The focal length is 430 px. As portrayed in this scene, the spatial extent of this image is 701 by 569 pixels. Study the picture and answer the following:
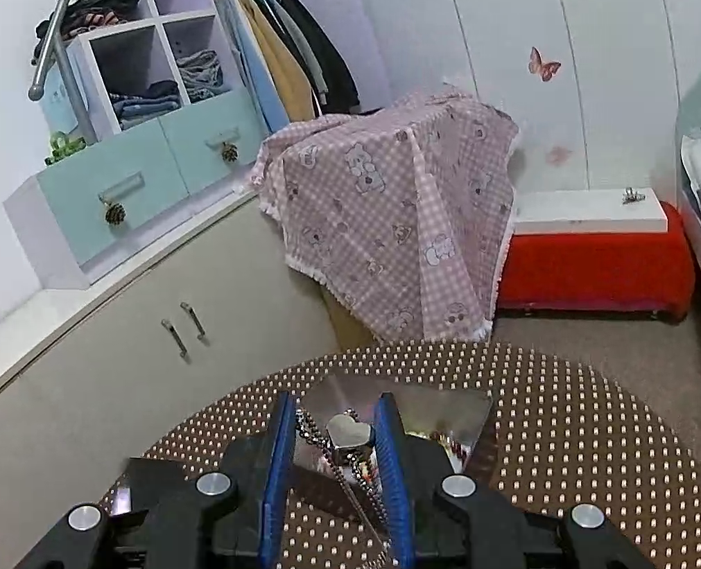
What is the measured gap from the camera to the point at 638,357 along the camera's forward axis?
1151 millimetres

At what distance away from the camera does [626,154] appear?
4.255 feet

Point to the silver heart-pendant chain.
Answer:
(349, 434)

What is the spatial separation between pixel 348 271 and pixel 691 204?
3.886 feet

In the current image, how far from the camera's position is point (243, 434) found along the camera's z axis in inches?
15.92

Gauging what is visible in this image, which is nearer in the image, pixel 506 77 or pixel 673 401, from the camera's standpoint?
pixel 673 401

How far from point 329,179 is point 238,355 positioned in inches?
20.56

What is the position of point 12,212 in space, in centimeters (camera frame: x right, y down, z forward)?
(-92.3, -20.9, 89.3)

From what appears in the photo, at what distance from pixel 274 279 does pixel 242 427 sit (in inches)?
32.19

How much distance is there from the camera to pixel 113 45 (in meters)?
0.899

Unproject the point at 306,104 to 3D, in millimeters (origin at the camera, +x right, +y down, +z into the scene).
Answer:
(-140, -590, 1310)

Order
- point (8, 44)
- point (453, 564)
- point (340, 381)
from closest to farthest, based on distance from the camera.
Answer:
point (453, 564), point (340, 381), point (8, 44)

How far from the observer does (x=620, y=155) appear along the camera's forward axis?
131.0 centimetres

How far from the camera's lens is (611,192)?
1.349 meters

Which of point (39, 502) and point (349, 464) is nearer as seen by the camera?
point (349, 464)

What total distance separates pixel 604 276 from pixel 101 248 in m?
1.461

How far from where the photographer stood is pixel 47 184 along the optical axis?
0.738m

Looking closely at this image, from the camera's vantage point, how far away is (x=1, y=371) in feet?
1.949
